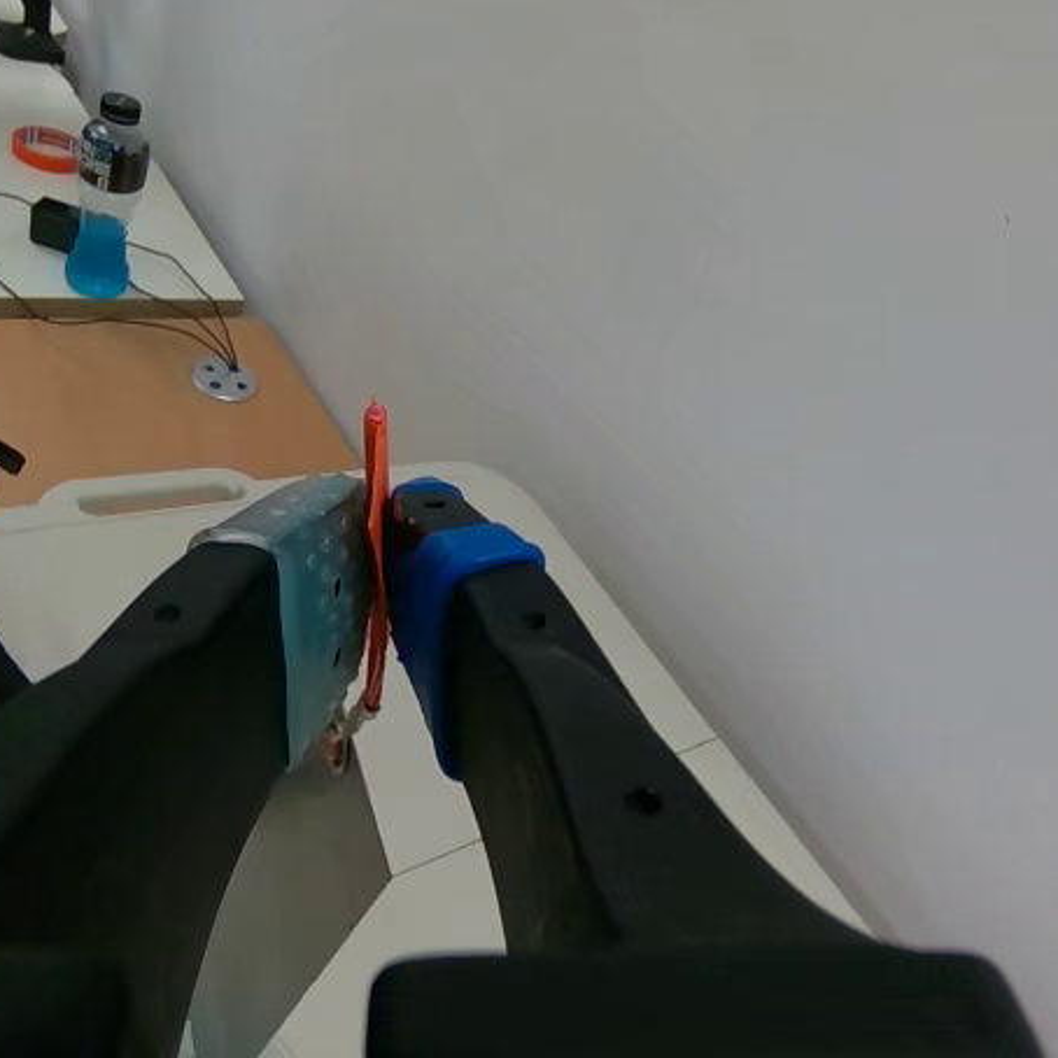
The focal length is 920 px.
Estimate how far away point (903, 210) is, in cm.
53.9
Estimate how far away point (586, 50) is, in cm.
70.1
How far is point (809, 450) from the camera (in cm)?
61.1
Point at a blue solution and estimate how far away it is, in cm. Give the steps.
Location: (96, 271)
Edges: (97, 215), (97, 297)
Apparent span = 297 - 215 = 82 px
Actual span ~ 9.6 cm
Depth = focal length * actual span / apparent span = 920 * 9.6 / 82 = 107.7 cm
